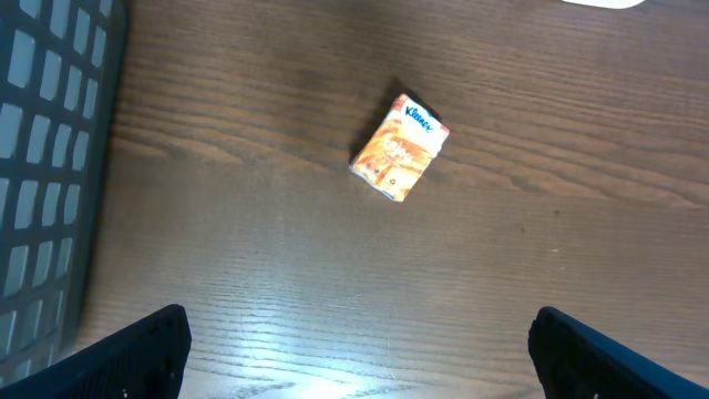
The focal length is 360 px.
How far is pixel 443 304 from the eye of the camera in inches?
12.74

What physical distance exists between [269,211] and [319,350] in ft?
0.418

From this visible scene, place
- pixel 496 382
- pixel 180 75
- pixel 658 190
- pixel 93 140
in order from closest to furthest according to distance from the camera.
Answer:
pixel 93 140 → pixel 180 75 → pixel 496 382 → pixel 658 190

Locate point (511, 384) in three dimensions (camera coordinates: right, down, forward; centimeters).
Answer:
(14.1, 17.0, 33.0)

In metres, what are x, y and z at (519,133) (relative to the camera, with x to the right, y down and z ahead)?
(0.151, -0.062, 0.336)

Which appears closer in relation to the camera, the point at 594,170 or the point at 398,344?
the point at 398,344

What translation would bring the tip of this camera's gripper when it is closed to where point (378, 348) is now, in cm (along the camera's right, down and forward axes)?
(1.8, 9.7, 22.0)

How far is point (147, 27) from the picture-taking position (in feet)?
0.970

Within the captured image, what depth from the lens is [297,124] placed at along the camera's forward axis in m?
0.310

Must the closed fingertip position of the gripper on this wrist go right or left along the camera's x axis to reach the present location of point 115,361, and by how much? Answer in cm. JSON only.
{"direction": "left", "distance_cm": 4.8}

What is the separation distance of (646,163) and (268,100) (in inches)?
14.53

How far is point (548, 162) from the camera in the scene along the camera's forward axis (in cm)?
34.0

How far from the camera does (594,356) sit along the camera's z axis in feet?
0.229

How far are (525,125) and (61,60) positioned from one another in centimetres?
35.4

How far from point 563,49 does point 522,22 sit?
0.048m

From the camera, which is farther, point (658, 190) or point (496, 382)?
point (658, 190)

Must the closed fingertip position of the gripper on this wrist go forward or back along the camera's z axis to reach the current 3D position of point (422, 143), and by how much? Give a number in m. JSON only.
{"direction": "forward", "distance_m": 0.198}

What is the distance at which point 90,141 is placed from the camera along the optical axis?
0.250 m

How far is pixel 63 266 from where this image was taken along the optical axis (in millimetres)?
240

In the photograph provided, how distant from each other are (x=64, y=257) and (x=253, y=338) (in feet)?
0.485

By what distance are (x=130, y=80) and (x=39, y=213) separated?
0.456 feet

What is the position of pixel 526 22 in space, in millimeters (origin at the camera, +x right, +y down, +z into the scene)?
(160, -169, 340)

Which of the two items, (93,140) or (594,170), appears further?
(594,170)

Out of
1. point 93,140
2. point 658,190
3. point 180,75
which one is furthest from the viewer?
point 658,190

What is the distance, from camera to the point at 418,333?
0.320 metres

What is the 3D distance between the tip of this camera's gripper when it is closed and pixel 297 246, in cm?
21.9

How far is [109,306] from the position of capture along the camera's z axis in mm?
288
